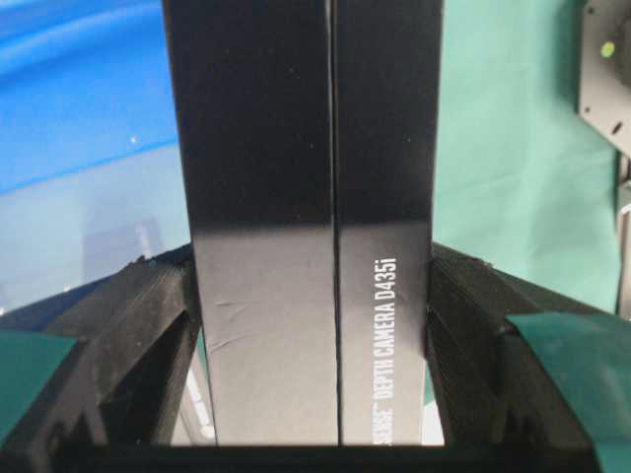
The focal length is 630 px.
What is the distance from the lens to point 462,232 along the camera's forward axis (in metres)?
0.559

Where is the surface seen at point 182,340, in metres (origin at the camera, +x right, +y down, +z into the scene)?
(-0.029, 0.026, 0.149)

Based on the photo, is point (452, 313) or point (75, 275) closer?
point (452, 313)

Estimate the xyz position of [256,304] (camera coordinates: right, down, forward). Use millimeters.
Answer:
(-11, 16, 143)

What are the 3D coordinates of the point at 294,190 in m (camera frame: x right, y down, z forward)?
(-0.002, -0.009, 0.133)

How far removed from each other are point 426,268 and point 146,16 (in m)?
0.298

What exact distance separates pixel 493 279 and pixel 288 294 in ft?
0.149

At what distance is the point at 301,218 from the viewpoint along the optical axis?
0.444ft

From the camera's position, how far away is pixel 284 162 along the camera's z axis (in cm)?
13.0

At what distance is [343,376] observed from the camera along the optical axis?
0.497 feet

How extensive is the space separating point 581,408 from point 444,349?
58 mm

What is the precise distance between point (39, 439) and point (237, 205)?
0.065 m

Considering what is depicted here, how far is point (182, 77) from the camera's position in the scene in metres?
0.122

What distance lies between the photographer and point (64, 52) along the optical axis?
0.367 m

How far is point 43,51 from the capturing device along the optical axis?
1.190 ft

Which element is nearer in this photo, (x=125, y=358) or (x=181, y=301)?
(x=125, y=358)

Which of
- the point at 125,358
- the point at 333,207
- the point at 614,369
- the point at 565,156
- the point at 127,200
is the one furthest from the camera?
the point at 565,156

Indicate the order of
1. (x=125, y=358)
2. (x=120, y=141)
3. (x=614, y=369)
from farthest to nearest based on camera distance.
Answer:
(x=120, y=141), (x=125, y=358), (x=614, y=369)

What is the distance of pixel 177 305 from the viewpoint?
141 millimetres

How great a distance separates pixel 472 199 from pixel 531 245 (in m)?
0.091

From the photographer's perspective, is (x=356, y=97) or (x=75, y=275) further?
(x=75, y=275)

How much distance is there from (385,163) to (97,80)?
0.294 metres

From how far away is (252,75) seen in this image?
0.403ft
